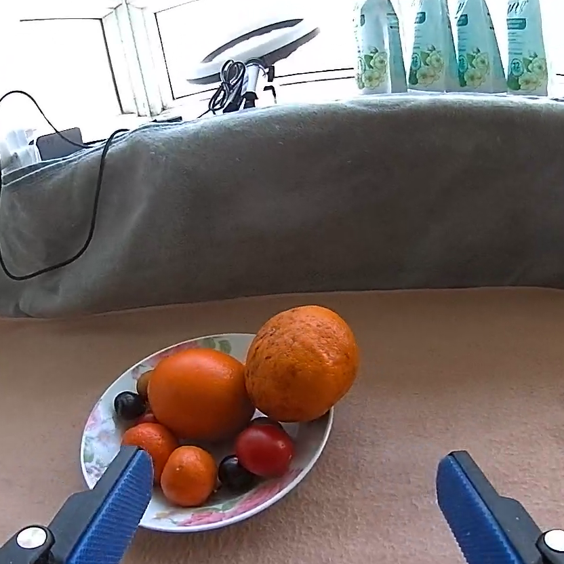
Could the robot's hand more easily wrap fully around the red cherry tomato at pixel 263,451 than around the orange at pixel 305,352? yes
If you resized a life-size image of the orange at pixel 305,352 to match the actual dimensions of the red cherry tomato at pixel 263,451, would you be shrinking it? yes
